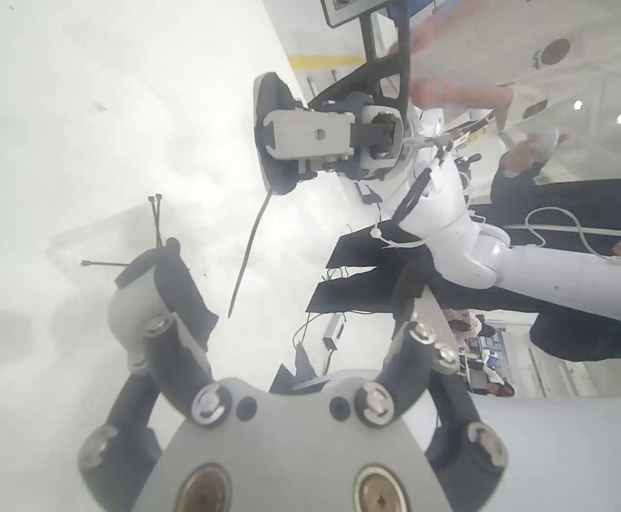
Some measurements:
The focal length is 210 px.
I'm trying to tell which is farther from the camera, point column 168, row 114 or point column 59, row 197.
Point column 168, row 114
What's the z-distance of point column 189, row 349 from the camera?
7.4 cm
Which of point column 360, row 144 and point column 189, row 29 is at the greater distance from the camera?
Point column 189, row 29
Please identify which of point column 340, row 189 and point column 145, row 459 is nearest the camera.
Point column 145, row 459
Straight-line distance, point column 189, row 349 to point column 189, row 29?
46.9 cm
